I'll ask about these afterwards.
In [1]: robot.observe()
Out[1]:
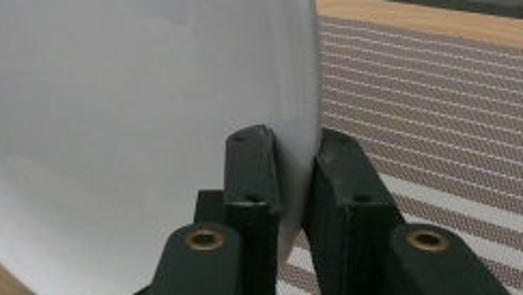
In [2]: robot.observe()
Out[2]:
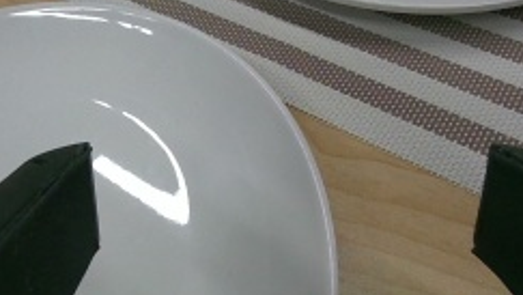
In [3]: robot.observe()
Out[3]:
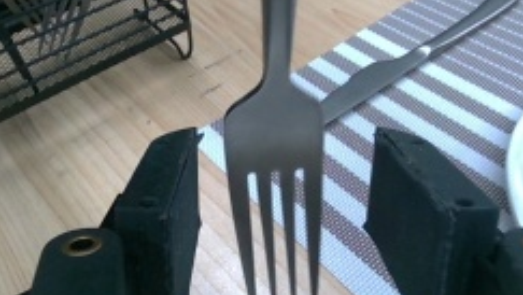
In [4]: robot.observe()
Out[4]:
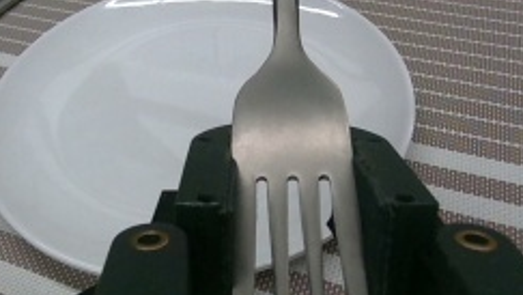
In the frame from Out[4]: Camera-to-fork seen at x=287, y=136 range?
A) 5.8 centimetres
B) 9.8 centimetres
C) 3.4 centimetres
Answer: B
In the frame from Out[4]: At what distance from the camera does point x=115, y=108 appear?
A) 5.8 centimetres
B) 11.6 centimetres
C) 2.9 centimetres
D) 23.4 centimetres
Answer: D
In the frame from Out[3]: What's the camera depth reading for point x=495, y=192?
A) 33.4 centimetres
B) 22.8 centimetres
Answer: B
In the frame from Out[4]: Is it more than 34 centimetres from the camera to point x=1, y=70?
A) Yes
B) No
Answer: B
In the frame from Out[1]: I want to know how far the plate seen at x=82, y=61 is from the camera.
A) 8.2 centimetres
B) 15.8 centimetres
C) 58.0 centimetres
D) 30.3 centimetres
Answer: B
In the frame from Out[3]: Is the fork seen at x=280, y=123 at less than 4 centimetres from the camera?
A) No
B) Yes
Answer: A
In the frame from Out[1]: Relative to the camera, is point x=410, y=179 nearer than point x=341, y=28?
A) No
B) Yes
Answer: B
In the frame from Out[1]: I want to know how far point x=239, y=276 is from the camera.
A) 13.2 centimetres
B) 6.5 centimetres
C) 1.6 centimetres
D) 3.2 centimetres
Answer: B
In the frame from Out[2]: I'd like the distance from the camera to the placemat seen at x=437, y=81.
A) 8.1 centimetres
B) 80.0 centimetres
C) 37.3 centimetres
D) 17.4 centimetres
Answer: D
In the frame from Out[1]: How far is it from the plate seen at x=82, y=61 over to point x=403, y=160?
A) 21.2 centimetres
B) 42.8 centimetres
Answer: A
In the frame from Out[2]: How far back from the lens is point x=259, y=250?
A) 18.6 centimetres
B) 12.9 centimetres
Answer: B
